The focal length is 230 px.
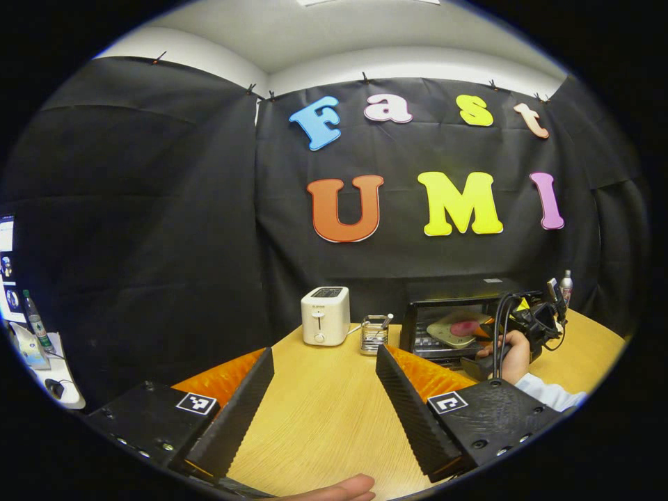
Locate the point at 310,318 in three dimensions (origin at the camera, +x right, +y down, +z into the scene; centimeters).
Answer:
(-6.4, 21.5, 59.1)

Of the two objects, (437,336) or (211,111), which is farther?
(211,111)

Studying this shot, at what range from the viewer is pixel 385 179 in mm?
881

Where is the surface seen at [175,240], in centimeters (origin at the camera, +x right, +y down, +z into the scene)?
(-58.8, -4.6, 67.7)

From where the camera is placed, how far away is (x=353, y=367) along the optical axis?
464mm

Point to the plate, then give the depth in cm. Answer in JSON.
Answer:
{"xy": [457, 328], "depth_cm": 47.7}

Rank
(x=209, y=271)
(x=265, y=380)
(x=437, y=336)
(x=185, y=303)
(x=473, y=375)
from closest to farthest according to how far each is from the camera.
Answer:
1. (x=265, y=380)
2. (x=473, y=375)
3. (x=437, y=336)
4. (x=185, y=303)
5. (x=209, y=271)

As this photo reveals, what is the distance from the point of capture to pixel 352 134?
908mm

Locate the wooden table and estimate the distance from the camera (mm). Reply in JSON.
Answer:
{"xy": [323, 417], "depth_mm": 282}

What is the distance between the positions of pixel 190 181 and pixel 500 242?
1.297m

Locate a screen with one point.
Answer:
[3, 278]

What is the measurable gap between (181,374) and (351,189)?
1.153 metres

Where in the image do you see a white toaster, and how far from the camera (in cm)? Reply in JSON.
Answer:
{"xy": [325, 315], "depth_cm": 58.0}

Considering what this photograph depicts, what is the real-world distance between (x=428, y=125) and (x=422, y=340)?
101.1cm

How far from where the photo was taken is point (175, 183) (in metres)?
0.656

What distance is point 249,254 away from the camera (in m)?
0.942

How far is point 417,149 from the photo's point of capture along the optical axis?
84.7 cm

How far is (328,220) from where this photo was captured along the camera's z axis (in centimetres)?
92.7

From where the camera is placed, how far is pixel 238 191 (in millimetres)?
898

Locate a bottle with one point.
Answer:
[566, 282]

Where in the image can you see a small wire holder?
(376, 334)

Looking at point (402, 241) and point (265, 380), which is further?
point (402, 241)

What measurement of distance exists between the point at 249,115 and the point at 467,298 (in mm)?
1284
